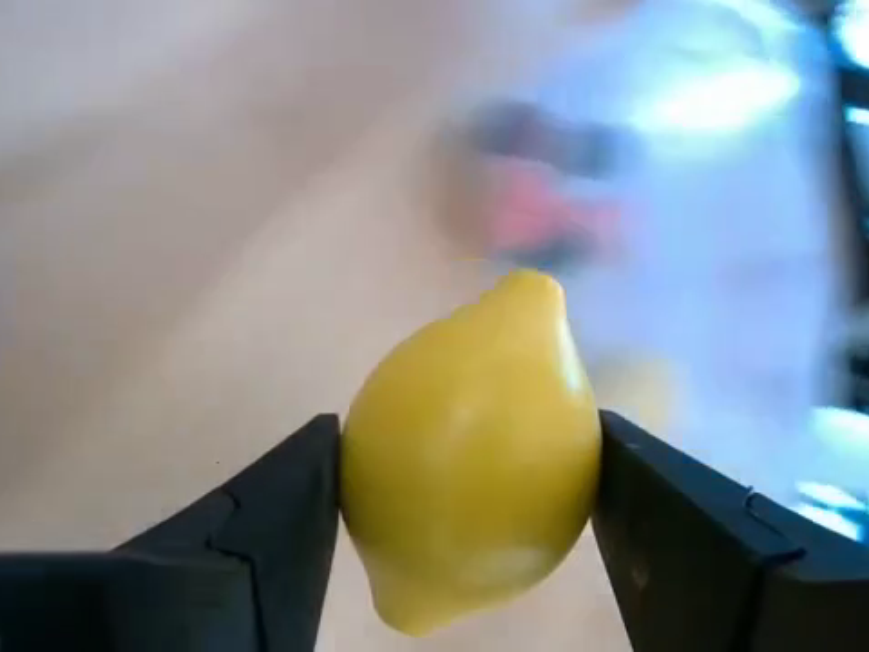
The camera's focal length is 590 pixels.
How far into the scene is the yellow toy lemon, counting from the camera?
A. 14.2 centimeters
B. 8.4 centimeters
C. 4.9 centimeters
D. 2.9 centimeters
B
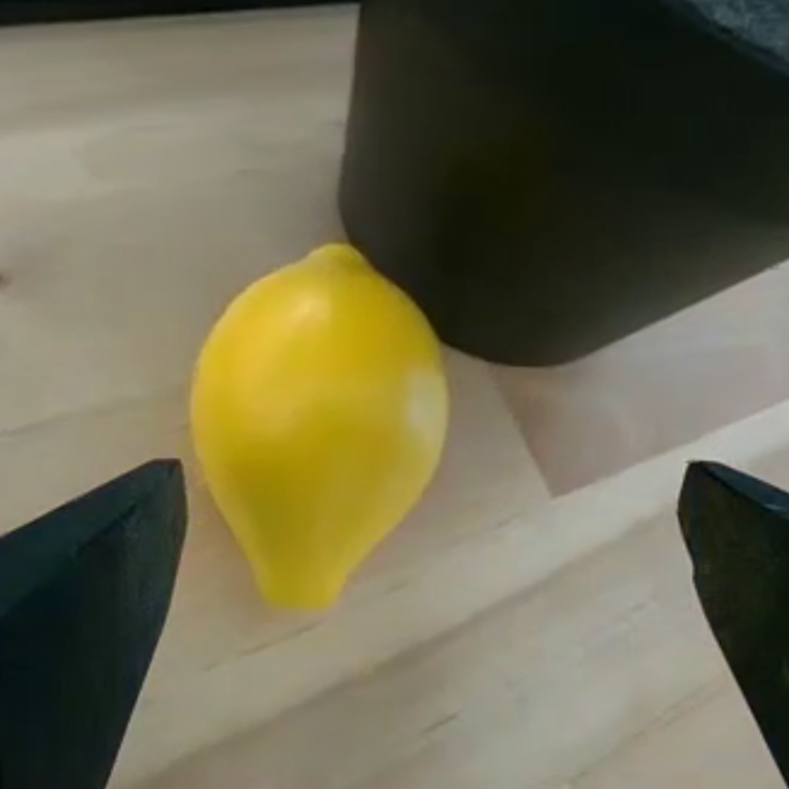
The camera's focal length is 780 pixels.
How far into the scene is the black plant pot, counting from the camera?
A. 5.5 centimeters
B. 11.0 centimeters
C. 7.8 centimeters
B
